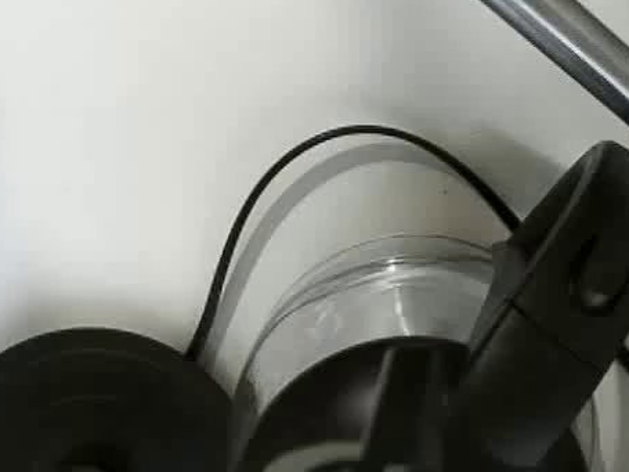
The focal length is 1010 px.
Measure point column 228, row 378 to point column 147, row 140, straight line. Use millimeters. 120 mm.
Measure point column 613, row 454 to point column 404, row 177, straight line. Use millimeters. 175 mm.
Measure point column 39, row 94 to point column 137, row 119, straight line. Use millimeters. 45 mm.
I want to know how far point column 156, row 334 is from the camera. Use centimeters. 51.2 cm.
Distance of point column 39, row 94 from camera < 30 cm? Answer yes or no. No.
